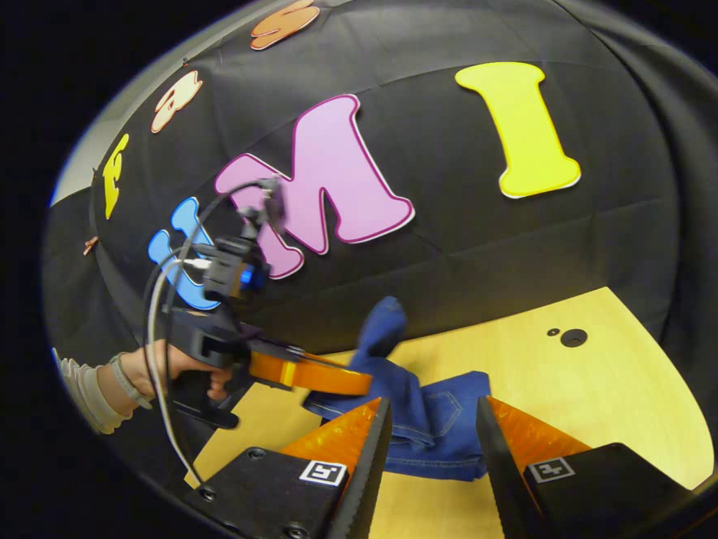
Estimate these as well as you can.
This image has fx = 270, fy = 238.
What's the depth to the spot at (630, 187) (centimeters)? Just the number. 26.8
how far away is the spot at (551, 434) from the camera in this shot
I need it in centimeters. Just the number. 6.7
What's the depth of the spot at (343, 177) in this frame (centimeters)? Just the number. 44.1
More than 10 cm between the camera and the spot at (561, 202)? Yes
